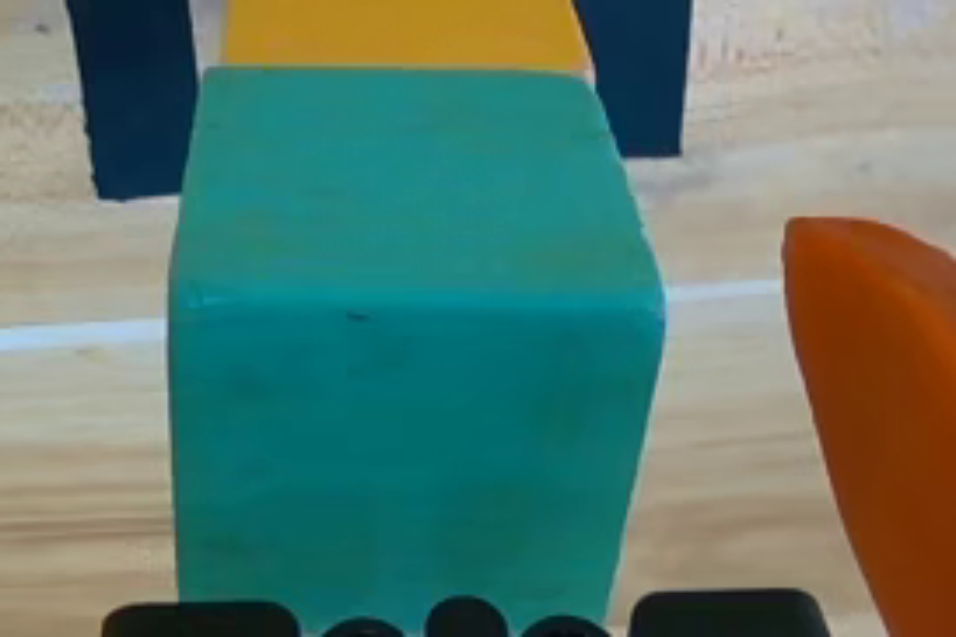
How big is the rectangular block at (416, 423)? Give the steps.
Real size: about 5.3 cm
Edges: (416, 71), (416, 628)
Apparent size = 628 - 71 = 557 px
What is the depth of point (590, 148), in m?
0.126
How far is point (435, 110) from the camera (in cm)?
13.2
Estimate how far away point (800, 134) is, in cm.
23.6
